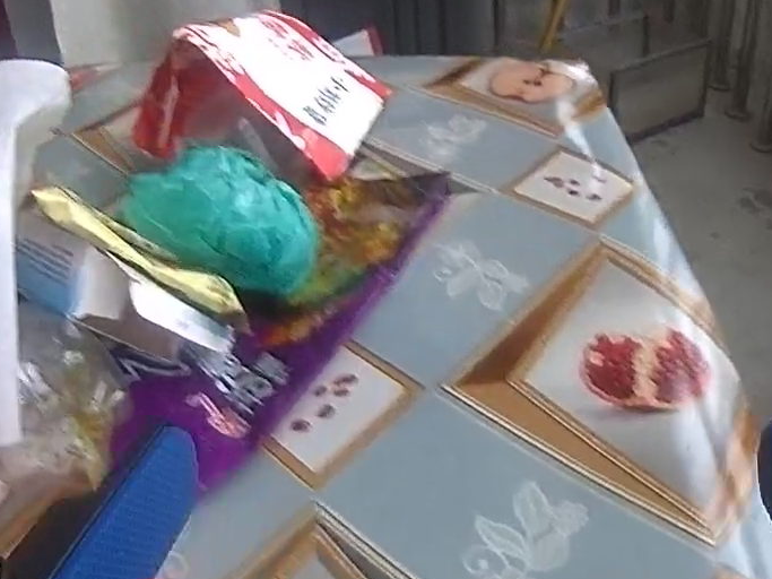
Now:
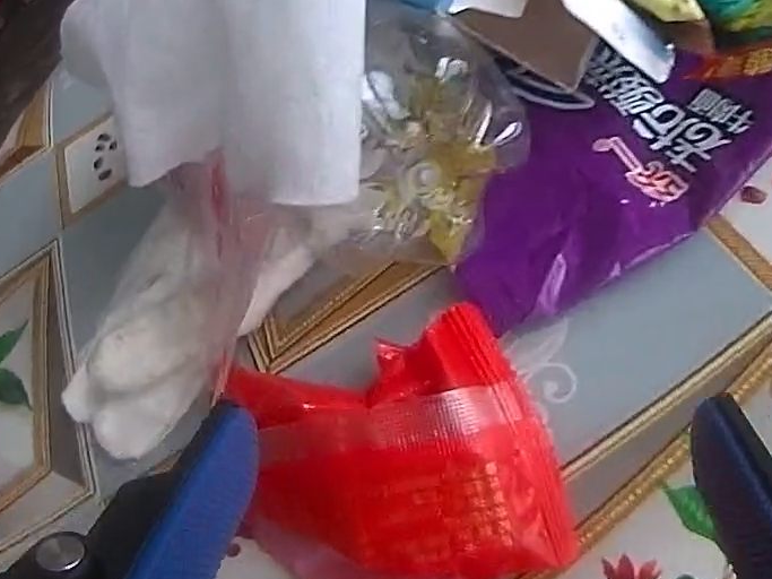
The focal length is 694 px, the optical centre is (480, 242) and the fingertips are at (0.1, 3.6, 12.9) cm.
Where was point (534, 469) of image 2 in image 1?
out of view
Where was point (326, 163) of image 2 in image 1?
[0, 421]
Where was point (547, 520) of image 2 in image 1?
out of view
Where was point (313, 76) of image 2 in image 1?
out of view
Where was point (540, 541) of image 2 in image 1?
out of view
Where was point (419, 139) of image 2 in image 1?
[58, 405]
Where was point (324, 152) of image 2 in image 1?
out of view
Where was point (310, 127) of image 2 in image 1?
out of view
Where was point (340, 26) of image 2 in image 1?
[4, 337]
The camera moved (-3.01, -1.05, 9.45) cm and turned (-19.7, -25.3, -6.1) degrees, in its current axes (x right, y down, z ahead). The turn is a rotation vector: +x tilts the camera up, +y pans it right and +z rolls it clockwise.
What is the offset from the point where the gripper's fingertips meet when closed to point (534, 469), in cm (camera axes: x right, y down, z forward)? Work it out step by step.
Match in image 1: out of view, so can't triangulate
Depth ≈ 14.3 cm
Right of the camera ≈ 1.2 cm
Down from the camera ≈ 4.9 cm
From the fingertips = (right, down, depth) − fingertips = (1.2, 4.9, 14.3) − (0.1, 3.6, 12.9) = (1.1, 1.3, 1.4) cm
Between the fingers? maybe
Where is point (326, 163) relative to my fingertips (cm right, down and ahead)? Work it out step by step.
Match in image 1: (0, 421)
Lens distortion: too large to triangulate
Depth ≈ 14.8 cm
Right of the camera = (x − centre x) × depth ÷ focal length = (326 − 480) × 14.8 ÷ 694 = -3.3 cm
Down from the camera = (y − centre y) × depth ÷ focal length = (163 − 242) × 14.8 ÷ 694 = -1.7 cm
From the fingertips = (right, down, depth) − fingertips = (-3.3, -1.7, 14.8) − (0.1, 3.6, 12.9) = (-3.4, -5.3, 1.9) cm
Between the fingers? no
